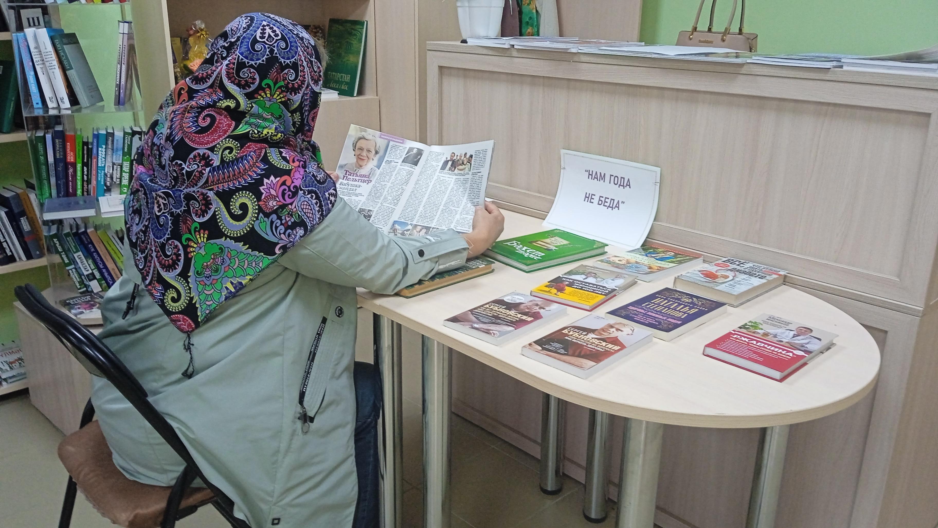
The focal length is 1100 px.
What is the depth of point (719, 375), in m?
1.754
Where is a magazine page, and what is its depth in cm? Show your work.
Pixel: (445, 190)
Edges: (405, 234), (490, 140)
Apparent span = sqrt((490 - 405)^2 + (234 - 140)^2) = 127 px
True span ≈ 25.9 cm
Depth = focal length * true span / apparent span = 1100 * 25.9 / 127 = 224.3 cm
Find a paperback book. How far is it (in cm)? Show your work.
Pixel: (770, 346)
Edges: (703, 350), (833, 342)
Apparent span = sqrt((833 - 703)^2 + (350 - 342)^2) = 130 px
True span ≈ 21.5 cm
Depth = focal length * true span / apparent span = 1100 * 21.5 / 130 = 181.9 cm
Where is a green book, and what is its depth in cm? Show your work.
Pixel: (544, 250)
Edges: (485, 254), (606, 244)
Apparent span = sqrt((606 - 485)^2 + (254 - 244)^2) = 121 px
True span ≈ 25.0 cm
Depth = focal length * true span / apparent span = 1100 * 25.0 / 121 = 227.3 cm
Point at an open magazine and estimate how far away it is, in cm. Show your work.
Pixel: (413, 181)
Edges: (336, 170), (484, 191)
Apparent span = sqrt((484 - 336)^2 + (191 - 170)^2) = 149 px
True span ≈ 31.0 cm
Depth = focal length * true span / apparent span = 1100 * 31.0 / 149 = 228.9 cm
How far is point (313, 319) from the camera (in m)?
1.962
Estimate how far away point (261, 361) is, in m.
1.923
